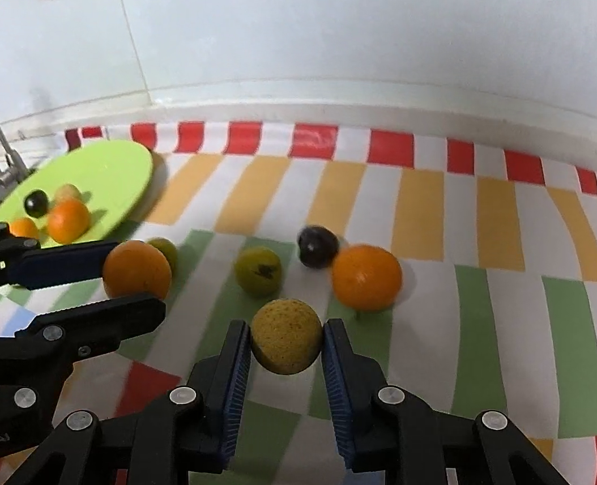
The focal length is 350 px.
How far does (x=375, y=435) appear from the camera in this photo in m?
0.069

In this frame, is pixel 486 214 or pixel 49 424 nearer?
pixel 49 424

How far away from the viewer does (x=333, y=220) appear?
0.836ft

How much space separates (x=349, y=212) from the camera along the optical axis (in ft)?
0.853

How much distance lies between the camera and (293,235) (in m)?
0.247

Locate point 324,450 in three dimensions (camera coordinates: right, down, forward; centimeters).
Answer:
(1.3, 9.8, 14.4)

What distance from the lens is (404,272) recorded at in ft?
0.706

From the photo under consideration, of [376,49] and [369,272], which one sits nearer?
[369,272]

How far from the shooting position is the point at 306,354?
11.0cm

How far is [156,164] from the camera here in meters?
0.341

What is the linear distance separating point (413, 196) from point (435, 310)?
0.346 feet

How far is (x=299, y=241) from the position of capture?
0.219 meters

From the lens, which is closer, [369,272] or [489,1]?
[369,272]

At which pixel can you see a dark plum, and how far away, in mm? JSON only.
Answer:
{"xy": [318, 246], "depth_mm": 211}

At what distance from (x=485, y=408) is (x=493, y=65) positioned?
0.277 metres

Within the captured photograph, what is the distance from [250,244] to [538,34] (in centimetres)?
31.0

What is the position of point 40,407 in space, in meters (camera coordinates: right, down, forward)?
(-0.070, 0.046, 0.068)

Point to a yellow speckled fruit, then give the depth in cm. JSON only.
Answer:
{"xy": [285, 336], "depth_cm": 11.0}

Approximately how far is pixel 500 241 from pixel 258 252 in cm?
17.2
